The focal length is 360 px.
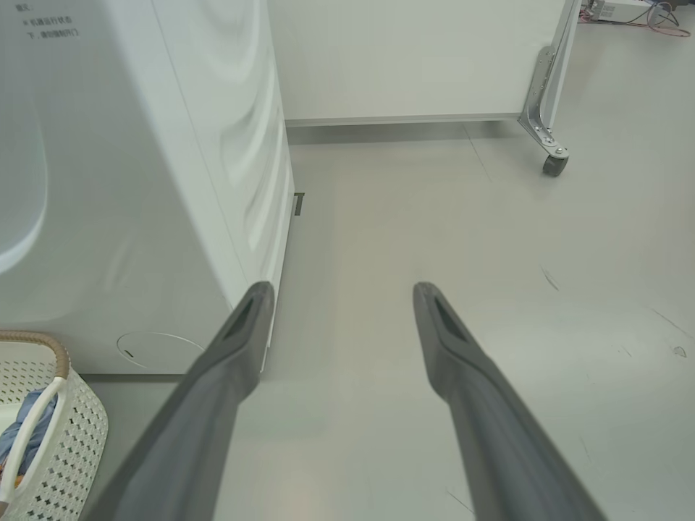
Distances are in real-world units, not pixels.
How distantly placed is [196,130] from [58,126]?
0.308ft

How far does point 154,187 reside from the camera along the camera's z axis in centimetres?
25.1

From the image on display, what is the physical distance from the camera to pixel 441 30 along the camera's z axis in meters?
0.780

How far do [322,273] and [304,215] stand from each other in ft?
0.615

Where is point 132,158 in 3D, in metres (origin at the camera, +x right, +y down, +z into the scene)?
(-0.146, -0.069, 0.234)

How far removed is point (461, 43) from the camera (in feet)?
2.622

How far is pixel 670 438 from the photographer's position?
416 millimetres

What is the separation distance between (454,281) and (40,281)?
56.5 cm

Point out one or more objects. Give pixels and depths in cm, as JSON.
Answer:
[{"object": "small wheel", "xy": [552, 163], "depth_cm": 82.2}]

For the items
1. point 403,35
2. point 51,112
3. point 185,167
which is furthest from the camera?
point 403,35

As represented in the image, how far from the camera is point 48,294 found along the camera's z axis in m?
0.324

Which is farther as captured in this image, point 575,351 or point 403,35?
point 403,35

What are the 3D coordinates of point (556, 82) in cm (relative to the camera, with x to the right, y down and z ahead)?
(48.7, -41.5, 86.4)

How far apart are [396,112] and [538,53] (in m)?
0.328

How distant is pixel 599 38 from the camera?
5.711 ft

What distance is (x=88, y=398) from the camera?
37.8 cm

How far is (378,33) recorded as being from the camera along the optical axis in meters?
0.778

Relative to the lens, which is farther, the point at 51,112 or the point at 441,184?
the point at 441,184
